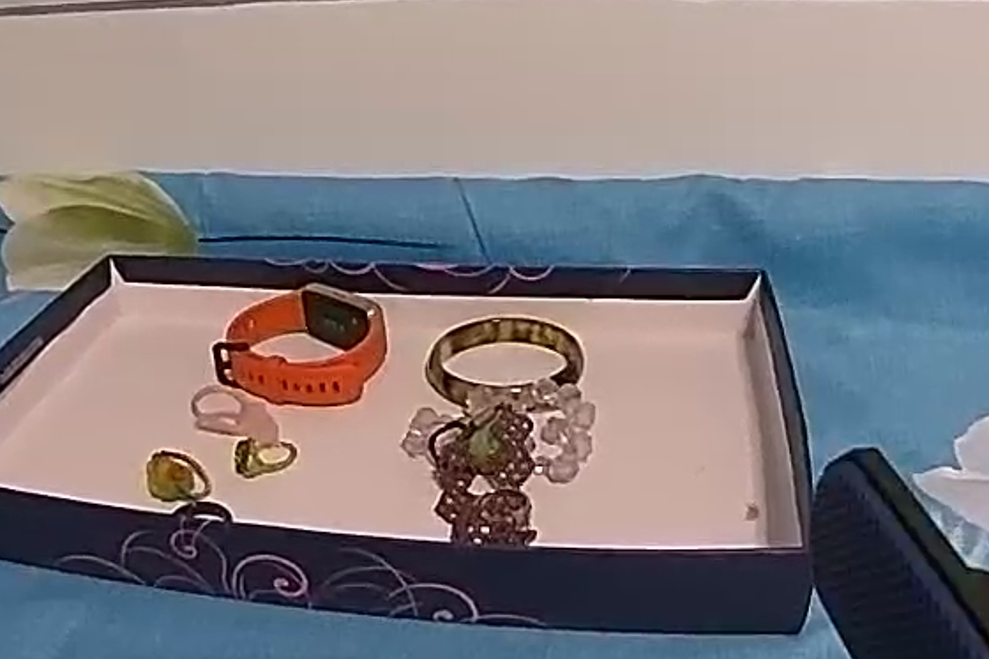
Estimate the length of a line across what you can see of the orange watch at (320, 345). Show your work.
Real size ≈ 6.9 cm
Edge pixels: (216, 345), (387, 345)
Apparent size = 387 - 216 = 171 px
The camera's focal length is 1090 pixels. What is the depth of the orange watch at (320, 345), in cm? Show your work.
Depth = focal length · real size / apparent size = 1090 · 6.9 / 171 = 44.0 cm
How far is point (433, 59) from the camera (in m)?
0.528
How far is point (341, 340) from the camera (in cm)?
45.5
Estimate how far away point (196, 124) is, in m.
0.568
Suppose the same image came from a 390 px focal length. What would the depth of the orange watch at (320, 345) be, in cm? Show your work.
Depth = focal length · real size / apparent size = 390 · 6.9 / 171 = 15.7 cm
